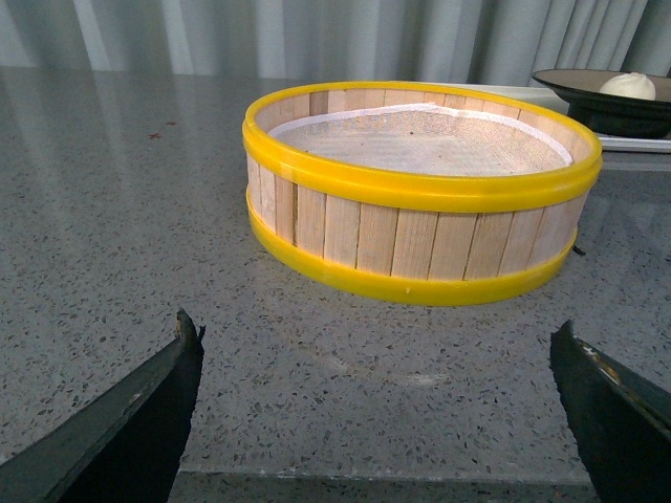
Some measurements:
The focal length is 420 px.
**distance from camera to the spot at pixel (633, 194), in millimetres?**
345mm

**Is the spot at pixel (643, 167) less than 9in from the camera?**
no

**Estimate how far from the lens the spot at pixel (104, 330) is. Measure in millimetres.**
183mm

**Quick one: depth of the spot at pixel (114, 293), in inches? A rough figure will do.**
8in

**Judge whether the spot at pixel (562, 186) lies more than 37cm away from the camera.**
no

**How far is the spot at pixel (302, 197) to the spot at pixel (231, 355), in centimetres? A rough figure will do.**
8cm

